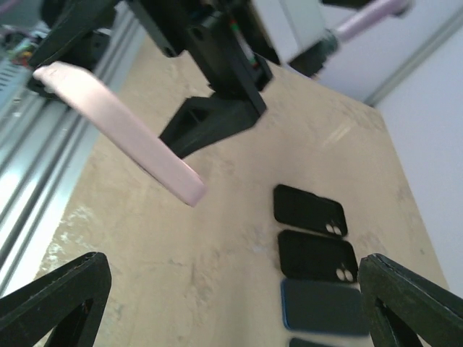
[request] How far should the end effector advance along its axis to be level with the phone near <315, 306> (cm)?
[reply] Estimated 21.3 cm.
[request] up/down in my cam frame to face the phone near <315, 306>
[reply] Down, toward the phone near <315, 306>.
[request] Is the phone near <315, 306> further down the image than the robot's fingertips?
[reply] Yes.
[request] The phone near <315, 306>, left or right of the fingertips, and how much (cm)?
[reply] From here, 11.9 cm to the right.
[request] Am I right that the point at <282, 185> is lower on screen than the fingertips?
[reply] No.
